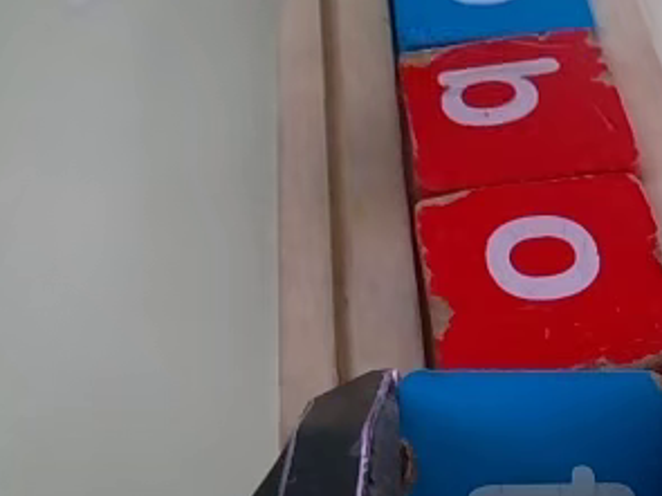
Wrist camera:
depth reading for the spot at (589, 241) (m) ... 0.108
nearest pick (the spot at (602, 223), the spot at (357, 185)) ... spot at (602, 223)
camera depth of the spot at (503, 212) (m) ... 0.113
the spot at (624, 297) depth estimate (m) ... 0.103
the spot at (339, 117) depth estimate (m) ... 0.139
the spot at (409, 288) camera depth (m) ... 0.118
